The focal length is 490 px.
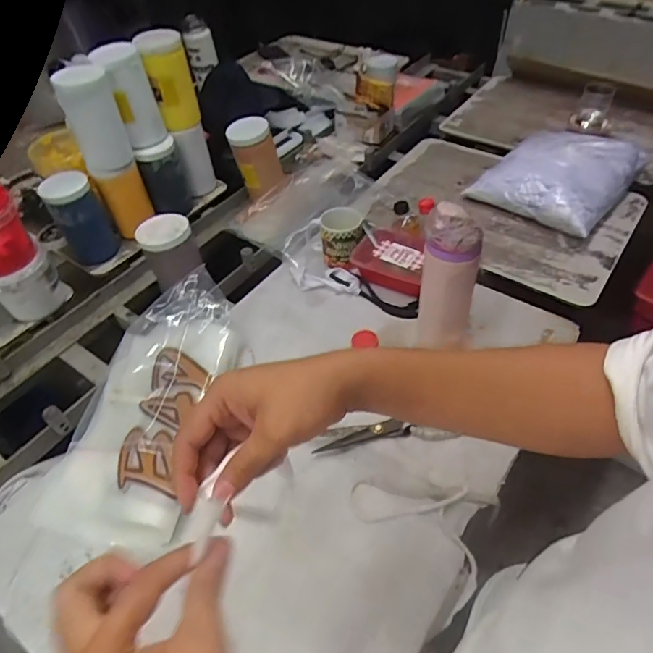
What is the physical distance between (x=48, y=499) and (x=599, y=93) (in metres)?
1.456

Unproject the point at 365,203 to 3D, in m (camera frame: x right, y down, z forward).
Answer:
(0.090, -0.280, 1.103)

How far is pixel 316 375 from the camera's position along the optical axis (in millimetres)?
334

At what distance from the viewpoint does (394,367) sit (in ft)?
1.143

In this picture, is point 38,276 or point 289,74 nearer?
point 38,276

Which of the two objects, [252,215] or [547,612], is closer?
[547,612]

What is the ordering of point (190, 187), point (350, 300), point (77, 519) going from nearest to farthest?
point (77, 519) → point (350, 300) → point (190, 187)

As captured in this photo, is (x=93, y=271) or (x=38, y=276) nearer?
(x=38, y=276)

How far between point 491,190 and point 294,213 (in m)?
0.438

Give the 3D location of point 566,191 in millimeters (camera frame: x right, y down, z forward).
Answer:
(490, -276, 992)

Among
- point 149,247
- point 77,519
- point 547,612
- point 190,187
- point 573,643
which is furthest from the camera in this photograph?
point 190,187

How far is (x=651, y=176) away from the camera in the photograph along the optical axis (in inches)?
44.47

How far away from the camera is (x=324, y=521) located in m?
0.646

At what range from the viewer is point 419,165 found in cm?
120.0

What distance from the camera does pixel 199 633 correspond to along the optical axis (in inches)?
9.95

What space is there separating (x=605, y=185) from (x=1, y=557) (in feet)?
4.041

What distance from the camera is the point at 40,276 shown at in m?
0.904

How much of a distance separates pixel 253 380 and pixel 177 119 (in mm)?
898

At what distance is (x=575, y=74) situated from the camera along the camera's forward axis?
4.442 ft

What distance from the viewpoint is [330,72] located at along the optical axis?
144.7 centimetres

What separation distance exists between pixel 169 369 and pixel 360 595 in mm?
436

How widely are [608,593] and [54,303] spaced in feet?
3.240

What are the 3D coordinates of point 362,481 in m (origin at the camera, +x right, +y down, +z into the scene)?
(0.050, 0.217, 0.680)
